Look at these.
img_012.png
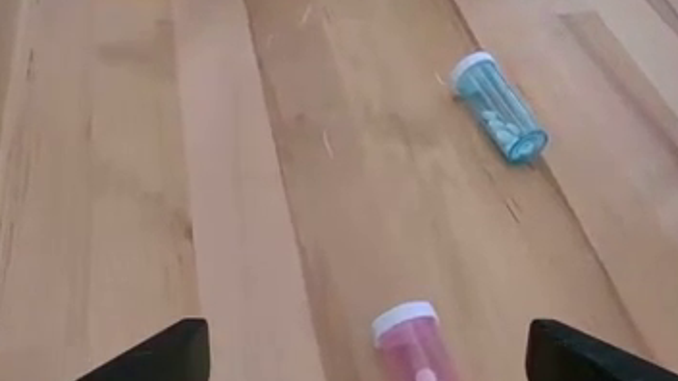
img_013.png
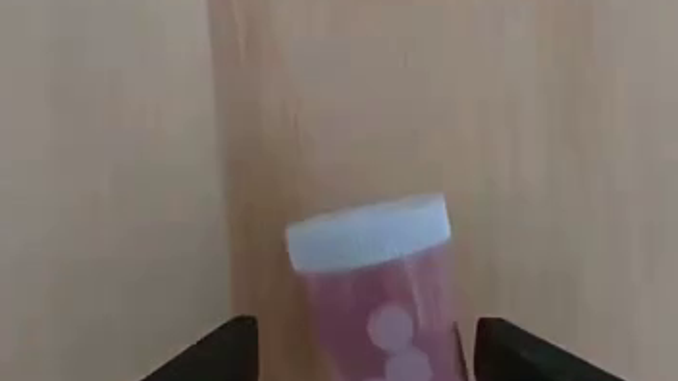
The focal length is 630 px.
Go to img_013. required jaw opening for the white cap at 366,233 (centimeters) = 1.1
